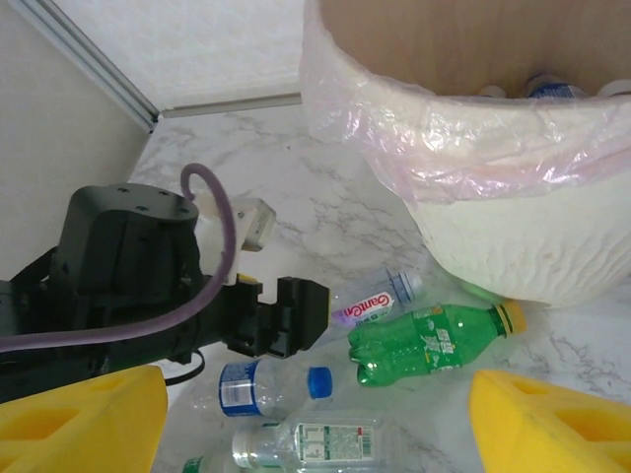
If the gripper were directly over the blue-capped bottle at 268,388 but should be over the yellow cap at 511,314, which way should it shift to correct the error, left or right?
Right
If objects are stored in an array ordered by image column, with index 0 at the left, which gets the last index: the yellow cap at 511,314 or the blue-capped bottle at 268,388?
The yellow cap
